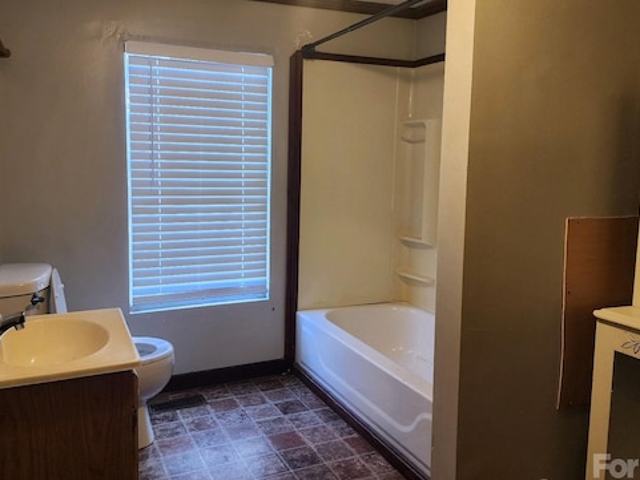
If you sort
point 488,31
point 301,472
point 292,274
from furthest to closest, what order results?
point 292,274 > point 301,472 > point 488,31

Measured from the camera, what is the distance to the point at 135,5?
2780mm

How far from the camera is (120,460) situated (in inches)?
60.6

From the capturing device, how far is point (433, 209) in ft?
11.1

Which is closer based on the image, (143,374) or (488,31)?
(488,31)

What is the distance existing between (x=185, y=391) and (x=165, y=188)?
1.24 metres

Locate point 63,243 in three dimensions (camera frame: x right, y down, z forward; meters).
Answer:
(-1.41, 0.02, 2.81)

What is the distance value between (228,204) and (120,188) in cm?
63

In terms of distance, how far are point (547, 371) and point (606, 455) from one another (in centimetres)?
32

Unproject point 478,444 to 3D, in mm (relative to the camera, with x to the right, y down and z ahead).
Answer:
(544, 703, 1841)

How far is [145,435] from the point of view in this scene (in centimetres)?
256

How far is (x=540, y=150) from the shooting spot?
1781 mm

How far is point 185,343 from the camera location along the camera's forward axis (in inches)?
125

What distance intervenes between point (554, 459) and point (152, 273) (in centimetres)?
223

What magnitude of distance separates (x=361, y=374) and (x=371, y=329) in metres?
0.81

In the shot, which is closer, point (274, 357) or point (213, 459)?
point (213, 459)

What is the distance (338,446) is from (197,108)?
201 cm

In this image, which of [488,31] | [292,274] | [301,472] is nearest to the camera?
[488,31]

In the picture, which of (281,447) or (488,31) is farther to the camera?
(281,447)

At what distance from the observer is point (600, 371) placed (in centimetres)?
182

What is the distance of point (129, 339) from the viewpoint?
1.65 metres

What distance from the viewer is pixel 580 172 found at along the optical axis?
1.85m

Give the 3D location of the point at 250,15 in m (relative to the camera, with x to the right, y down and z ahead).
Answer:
(-0.42, -1.36, 3.04)
